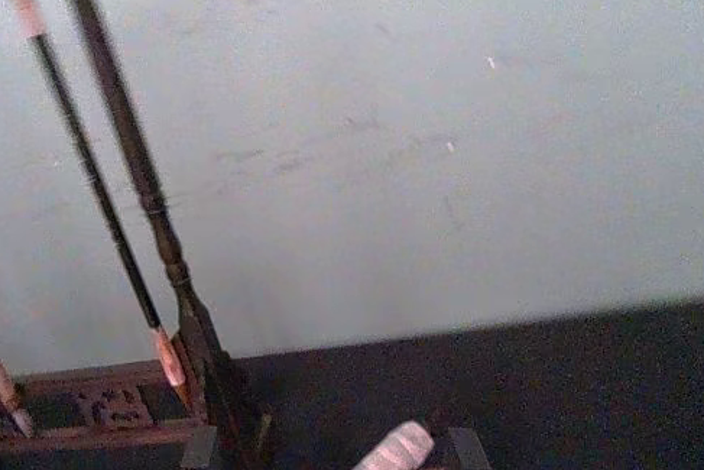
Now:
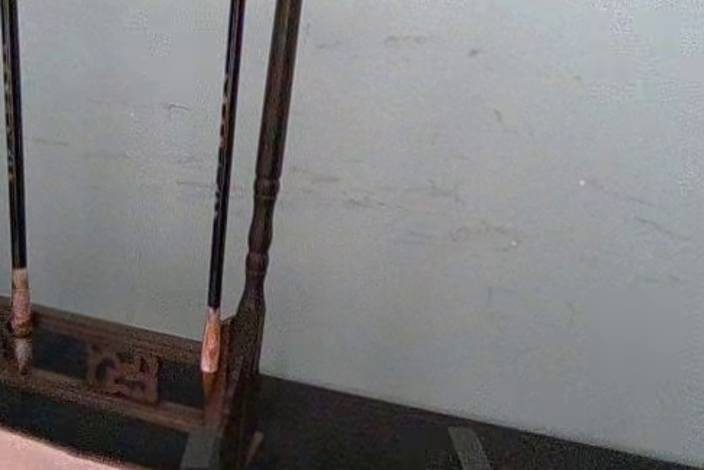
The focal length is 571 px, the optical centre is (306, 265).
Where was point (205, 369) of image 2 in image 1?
[174, 383]
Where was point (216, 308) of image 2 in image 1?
[157, 327]
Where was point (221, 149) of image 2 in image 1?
[96, 184]
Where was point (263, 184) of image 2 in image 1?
[149, 200]
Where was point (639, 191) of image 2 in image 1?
[552, 48]
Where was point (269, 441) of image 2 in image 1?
[279, 419]
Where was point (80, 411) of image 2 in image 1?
[109, 449]
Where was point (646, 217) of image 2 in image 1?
[570, 71]
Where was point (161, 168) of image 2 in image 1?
hidden
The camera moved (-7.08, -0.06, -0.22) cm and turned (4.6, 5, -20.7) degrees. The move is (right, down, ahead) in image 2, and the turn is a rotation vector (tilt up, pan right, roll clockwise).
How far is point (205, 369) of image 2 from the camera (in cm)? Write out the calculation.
In image 1: (174, 383)
Lens distortion: small
With the camera's turn undone = (174, 383) rotated by (-4.6, -5, 20.7) degrees = (75, 368)
Parallax in x = 75 - 205 = -130 px
Pixels from centre = 75 - 306 = -231 px
Depth = (focal length * move right - pixels from centre * move ahead) / parallax = (571 * (-7.08) - (-231) * (-0.22)) / (-130) = (-4042.68 - 50.82) / (-130) = -4093.5 / (-130) = 31.5 cm
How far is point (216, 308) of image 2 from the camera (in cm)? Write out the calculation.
In image 1: (157, 327)
Lens distortion: small
With the camera's turn undone = (157, 327) rotated by (-4.6, -5, 20.7) degrees = (81, 307)
Parallax in x = 81 - 216 = -135 px
Pixels from centre = 81 - 306 = -225 px
Depth = (focal length * move right - pixels from centre * move ahead) / parallax = (571 * (-7.08) - (-225) * (-0.22)) / (-135) = (-4042.68 - 49.5) / (-135) = -4092.18 / (-135) = 30.3 cm
